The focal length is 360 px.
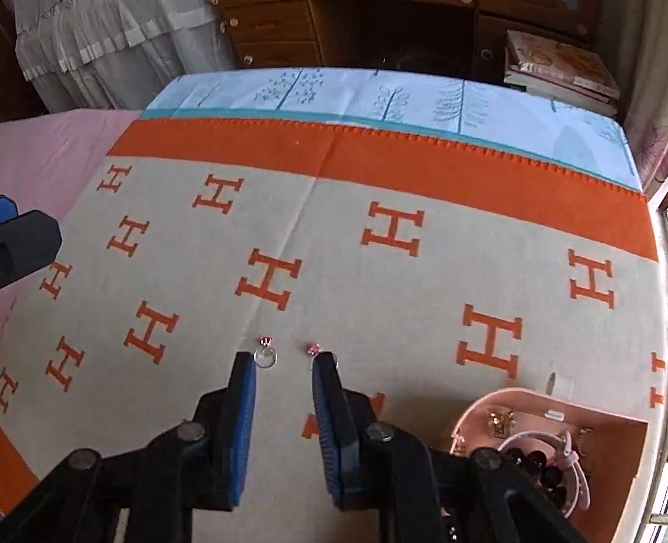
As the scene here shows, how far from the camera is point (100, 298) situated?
0.973 feet

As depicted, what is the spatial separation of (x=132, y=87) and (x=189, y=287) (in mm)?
1472

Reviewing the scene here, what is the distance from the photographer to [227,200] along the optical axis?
33.1 centimetres

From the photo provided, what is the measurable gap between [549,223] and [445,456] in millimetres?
263

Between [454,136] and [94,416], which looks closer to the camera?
[94,416]

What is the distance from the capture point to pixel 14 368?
27.0 centimetres

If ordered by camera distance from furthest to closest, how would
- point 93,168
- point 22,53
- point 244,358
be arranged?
point 22,53, point 93,168, point 244,358

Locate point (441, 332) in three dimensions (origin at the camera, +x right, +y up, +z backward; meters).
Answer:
(0.076, -0.042, -0.241)

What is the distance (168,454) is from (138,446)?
0.709 feet

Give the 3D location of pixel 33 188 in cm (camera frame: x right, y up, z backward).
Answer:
(-73.7, 21.0, -64.5)

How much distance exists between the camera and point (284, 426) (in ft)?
0.734

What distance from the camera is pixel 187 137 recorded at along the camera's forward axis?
1.297ft

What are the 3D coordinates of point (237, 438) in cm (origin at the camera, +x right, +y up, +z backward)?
(-2.2, -3.9, -7.6)

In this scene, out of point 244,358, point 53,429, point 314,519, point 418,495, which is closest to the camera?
point 418,495

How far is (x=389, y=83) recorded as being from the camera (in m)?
0.391

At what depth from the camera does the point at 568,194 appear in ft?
0.916

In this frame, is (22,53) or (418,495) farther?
(22,53)

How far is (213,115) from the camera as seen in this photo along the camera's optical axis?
40.9 centimetres

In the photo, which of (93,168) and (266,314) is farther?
(93,168)

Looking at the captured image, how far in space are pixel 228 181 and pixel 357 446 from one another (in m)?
0.318

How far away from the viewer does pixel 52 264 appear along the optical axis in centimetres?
33.3

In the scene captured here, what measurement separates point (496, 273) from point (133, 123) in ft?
1.690

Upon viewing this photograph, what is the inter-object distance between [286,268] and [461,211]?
15.3 centimetres
